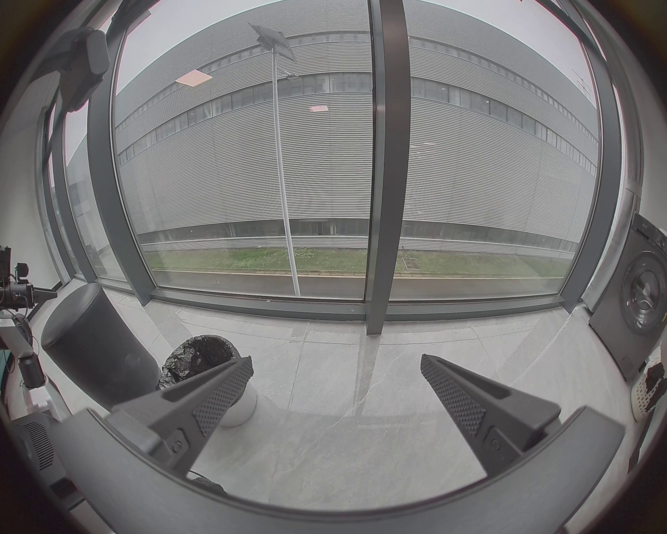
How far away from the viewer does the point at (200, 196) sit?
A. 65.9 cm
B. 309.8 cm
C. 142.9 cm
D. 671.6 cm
A
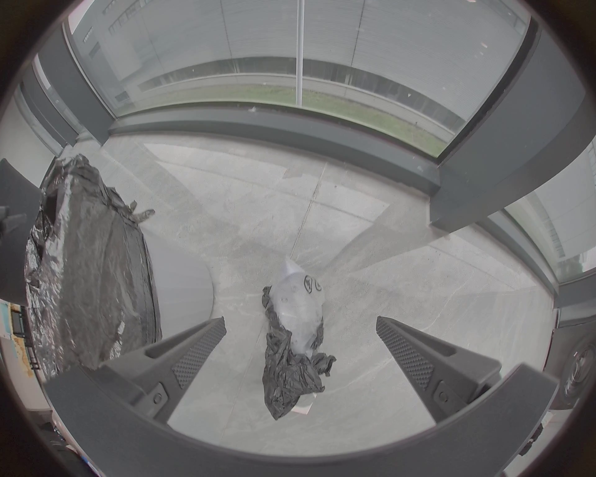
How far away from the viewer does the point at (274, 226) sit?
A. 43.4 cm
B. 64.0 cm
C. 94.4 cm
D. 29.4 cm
D
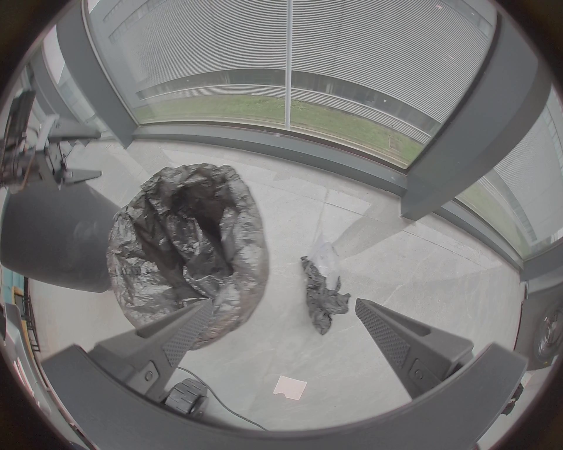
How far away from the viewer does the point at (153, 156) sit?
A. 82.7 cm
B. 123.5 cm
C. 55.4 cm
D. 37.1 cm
C
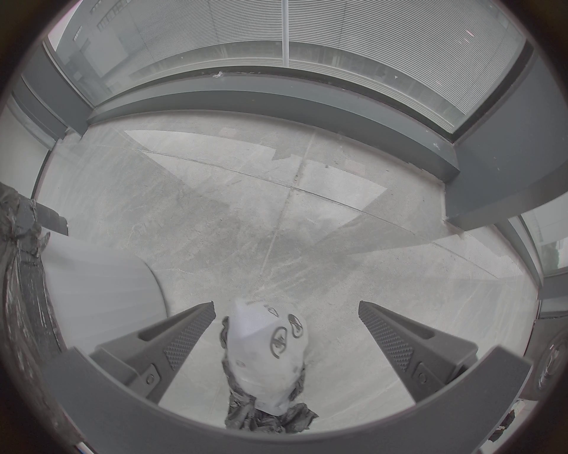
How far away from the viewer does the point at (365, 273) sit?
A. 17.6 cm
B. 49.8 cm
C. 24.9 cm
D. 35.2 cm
A
